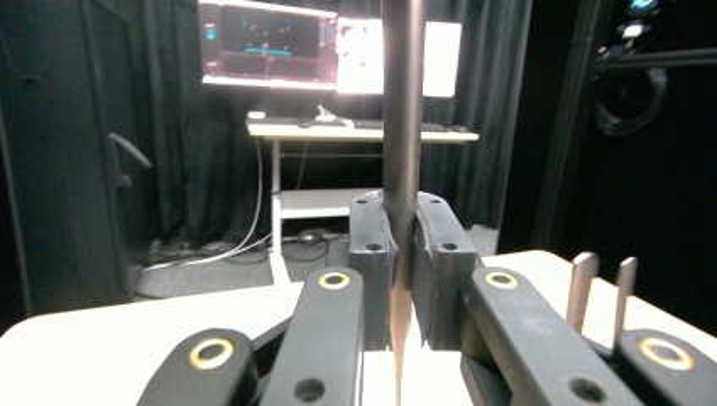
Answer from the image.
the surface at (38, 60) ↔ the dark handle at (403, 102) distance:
1.41 metres
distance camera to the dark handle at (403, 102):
0.09 metres
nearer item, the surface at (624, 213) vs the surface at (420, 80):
the surface at (420, 80)
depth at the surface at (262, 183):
1.99 metres
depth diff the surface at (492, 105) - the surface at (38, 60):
1.26 metres
